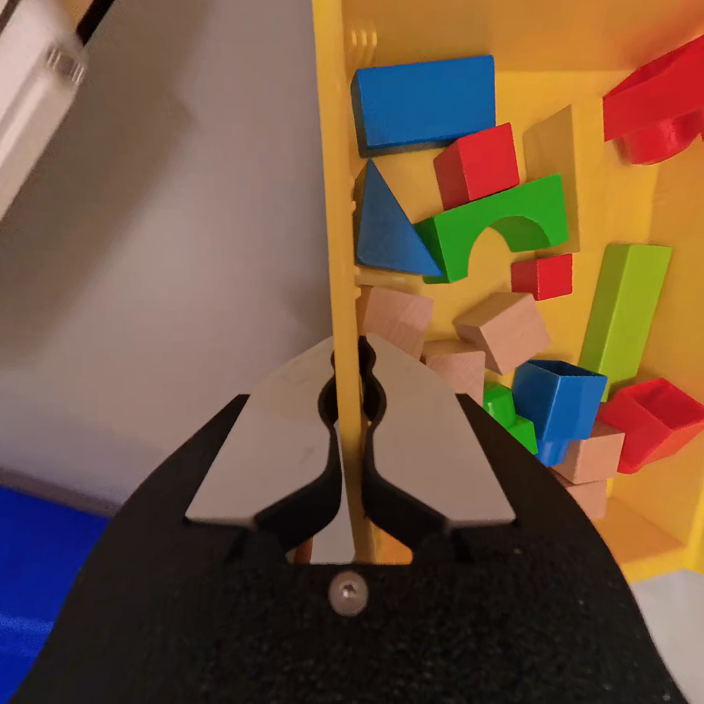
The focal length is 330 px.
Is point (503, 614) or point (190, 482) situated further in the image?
point (190, 482)

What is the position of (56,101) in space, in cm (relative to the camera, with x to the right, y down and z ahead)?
(-10.7, -9.0, 12.3)

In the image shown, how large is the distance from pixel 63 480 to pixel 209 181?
27.0 cm

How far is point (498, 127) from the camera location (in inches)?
5.57

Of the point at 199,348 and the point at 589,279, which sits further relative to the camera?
the point at 199,348

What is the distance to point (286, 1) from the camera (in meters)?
0.21

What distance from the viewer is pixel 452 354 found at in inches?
6.12

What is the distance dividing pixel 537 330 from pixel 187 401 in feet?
0.86

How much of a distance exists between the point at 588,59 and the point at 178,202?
24.1cm

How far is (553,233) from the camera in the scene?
15.2 centimetres

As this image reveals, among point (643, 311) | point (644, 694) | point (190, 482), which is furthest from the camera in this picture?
point (643, 311)

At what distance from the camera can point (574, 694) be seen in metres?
0.04

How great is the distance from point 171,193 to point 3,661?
46.2 centimetres

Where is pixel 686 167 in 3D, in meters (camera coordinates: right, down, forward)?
(0.171, -0.093, 0.175)

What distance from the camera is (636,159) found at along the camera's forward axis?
0.555ft

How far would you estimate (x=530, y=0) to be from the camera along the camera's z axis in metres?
0.13

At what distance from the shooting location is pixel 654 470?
205 mm

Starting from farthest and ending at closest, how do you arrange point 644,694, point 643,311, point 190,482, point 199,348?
point 199,348 → point 643,311 → point 190,482 → point 644,694

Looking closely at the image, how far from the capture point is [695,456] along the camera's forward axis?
0.604 feet

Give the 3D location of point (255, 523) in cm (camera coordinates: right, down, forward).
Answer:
(-1.8, 3.3, 6.1)

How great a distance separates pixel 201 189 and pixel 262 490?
9.15 inches

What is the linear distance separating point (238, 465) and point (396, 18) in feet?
0.54

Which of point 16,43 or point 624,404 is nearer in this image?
point 16,43
